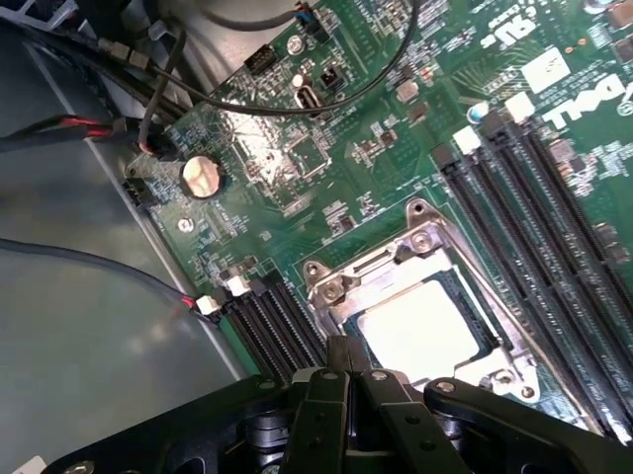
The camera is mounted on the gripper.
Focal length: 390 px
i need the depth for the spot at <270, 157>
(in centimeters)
The spot at <270, 157> sits about 18.1 cm away.
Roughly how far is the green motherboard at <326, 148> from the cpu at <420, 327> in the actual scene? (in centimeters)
About 8.9 cm.
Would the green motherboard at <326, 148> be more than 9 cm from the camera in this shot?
Yes
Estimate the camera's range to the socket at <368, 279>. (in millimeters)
174 mm.
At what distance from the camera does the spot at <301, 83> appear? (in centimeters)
Roughly 15.9 cm.
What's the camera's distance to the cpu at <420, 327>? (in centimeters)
It's roughly 17.0 cm from the lens.
